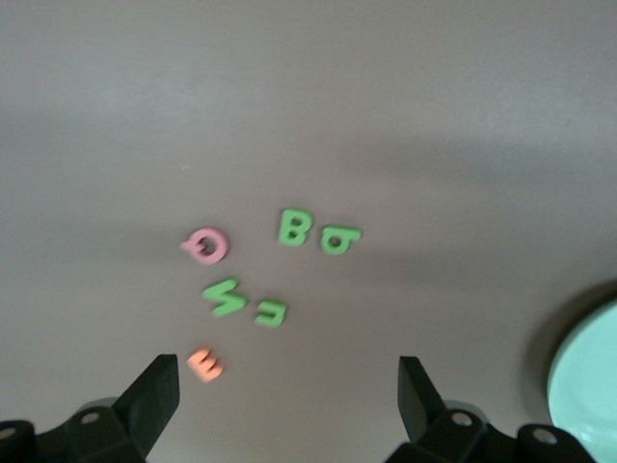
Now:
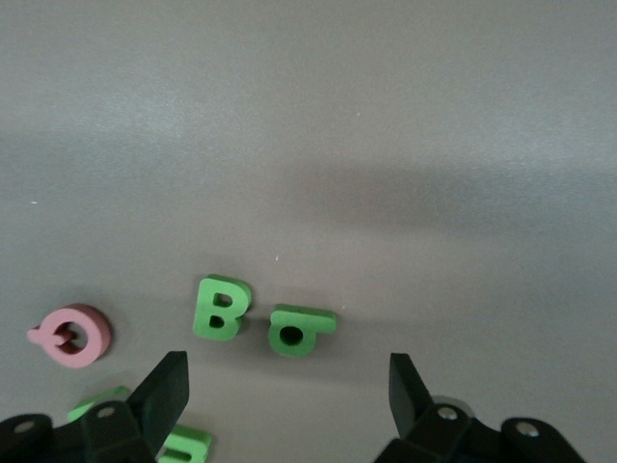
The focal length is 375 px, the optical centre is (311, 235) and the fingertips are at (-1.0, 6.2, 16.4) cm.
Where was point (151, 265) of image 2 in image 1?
[255, 202]
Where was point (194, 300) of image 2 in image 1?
[279, 222]
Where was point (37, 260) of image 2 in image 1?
[187, 201]
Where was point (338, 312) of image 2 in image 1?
[362, 228]
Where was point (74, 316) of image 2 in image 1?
[208, 233]
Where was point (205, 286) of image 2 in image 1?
[286, 214]
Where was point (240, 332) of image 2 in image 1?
[305, 240]
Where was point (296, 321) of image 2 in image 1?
[337, 233]
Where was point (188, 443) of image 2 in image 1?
[273, 307]
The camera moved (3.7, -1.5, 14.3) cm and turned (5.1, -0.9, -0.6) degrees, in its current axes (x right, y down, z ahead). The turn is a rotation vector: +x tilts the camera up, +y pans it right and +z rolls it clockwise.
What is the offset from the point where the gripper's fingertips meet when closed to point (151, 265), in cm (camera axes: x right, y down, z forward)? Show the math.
Match in image 1: (255, 202)
Lens distortion: small
Corrected for the turn = (255, 202) rotated by (-5.1, 0.9, 0.6) degrees = (261, 235)
Disparity in x = 261 - 151 = 110 px
Pixels from centre = 261 - 311 = -50 px
Depth = (focal length * move right - pixels from centre * move ahead) / disparity = (375 * 3.7 - (-50) * 14.3) / 110 = (1387.5 - (-715)) / 110 = 2102.5 / 110 = 19.1 cm
Right of the camera = (x - centre x) * depth / focal length = (151 - 311) * 19.1 / 375 = -8.1 cm
Down from the camera = (y - centre y) * depth / focal length = (265 - 235) * 19.1 / 375 = 1.5 cm
Offset = (right, down, depth) - fingertips = (-8.1, 1.5, 19.1) - (-1.0, 6.2, 16.4) = (-7.1, -4.7, 2.7) cm
Between the fingers? no
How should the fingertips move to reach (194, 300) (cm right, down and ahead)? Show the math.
Match in image 1: (279, 222)
Lens distortion: small
Corrected for the turn = (279, 222) rotated by (-5.1, 0.9, 0.6) degrees = (285, 255)
Disparity in x = 285 - 194 = 91 px
Pixels from centre = 285 - 311 = -26 px
Depth = (focal length * move right - pixels from centre * move ahead) / disparity = (375 * 3.7 - (-26) * 14.3) / 91 = (1387.5 - (-371.8)) / 91 = 1759.3 / 91 = 19.3 cm
Right of the camera = (x - centre x) * depth / focal length = (194 - 311) * 19.3 / 375 = -6.0 cm
Down from the camera = (y - centre y) * depth / focal length = (300 - 235) * 19.3 / 375 = 3.3 cm
Offset = (right, down, depth) - fingertips = (-6.0, 3.3, 19.3) - (-1.0, 6.2, 16.4) = (-5.0, -2.9, 2.9) cm
Between the fingers? no
